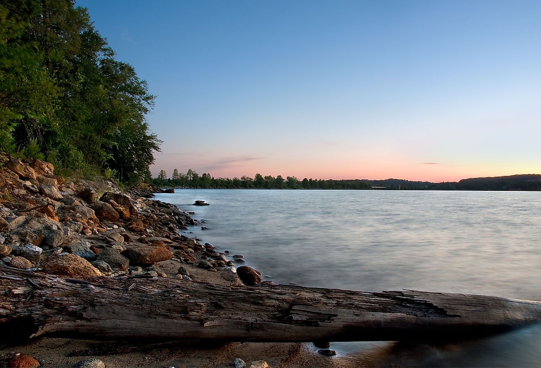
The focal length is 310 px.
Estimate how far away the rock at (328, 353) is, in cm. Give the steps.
Opposite edges: (317, 352), (337, 352)
Actual size ≈ 20.4 cm
Apparent size = 337 - 317 = 20 px
Distance = focal length * actual size / apparent size = 310 * 20.4 / 20 = 316.2 cm
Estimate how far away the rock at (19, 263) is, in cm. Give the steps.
Opposite edges: (10, 261), (32, 266)
Actual size ≈ 27.4 cm
Apparent size = sqrt((32 - 10)^2 + (266 - 261)^2) = 23 px
Distance = focal length * actual size / apparent size = 310 * 27.4 / 23 = 369.3 cm
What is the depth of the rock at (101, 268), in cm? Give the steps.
Opposite edges: (92, 261), (110, 275)
Actual size ≈ 33.0 cm
Apparent size = sqrt((110 - 92)^2 + (275 - 261)^2) = 23 px
Distance = focal length * actual size / apparent size = 310 * 33.0 / 23 = 444.8 cm
